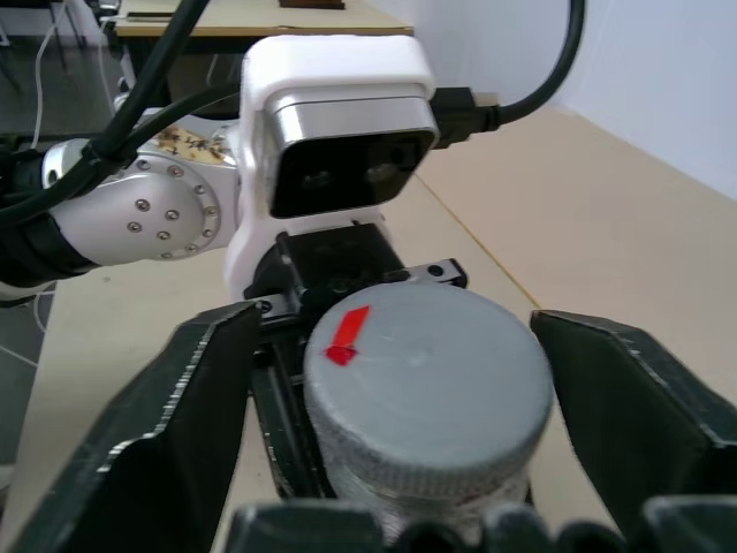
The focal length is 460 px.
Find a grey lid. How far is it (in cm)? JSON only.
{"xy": [426, 381], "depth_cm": 8.4}
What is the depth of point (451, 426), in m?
0.077
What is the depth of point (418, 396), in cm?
8.1
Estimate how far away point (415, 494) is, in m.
0.073
